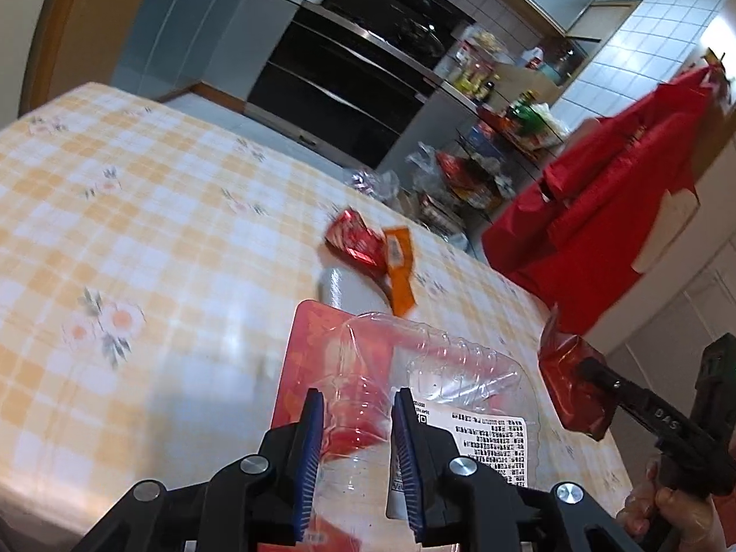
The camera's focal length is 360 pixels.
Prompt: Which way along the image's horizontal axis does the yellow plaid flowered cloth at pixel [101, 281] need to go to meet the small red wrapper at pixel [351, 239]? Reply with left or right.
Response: right

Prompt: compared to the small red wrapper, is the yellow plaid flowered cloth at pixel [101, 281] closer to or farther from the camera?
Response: closer

